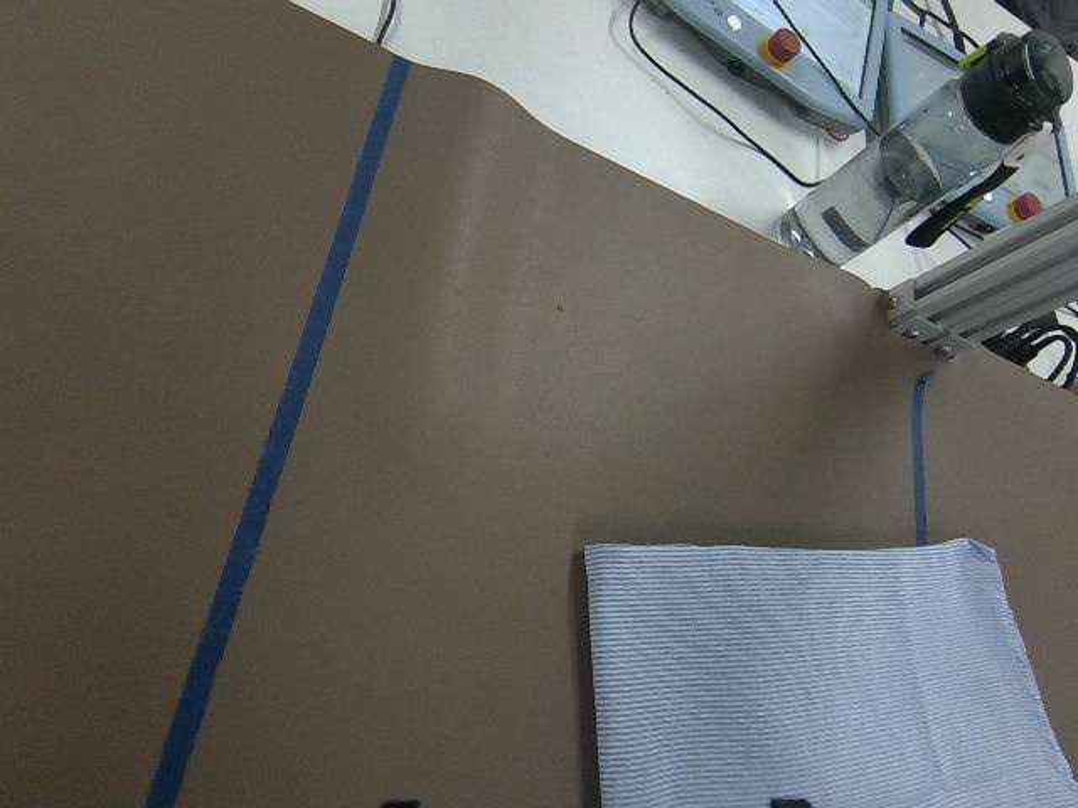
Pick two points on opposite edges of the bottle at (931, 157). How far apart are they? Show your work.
Physical size ~ 6.5 cm
Edges: (905, 118), (953, 189)
Apparent size = sqrt((953 - 905)**2 + (189 - 118)**2) = 86 px
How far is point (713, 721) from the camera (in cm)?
39.1
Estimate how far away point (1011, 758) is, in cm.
47.4
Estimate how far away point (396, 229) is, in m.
0.403
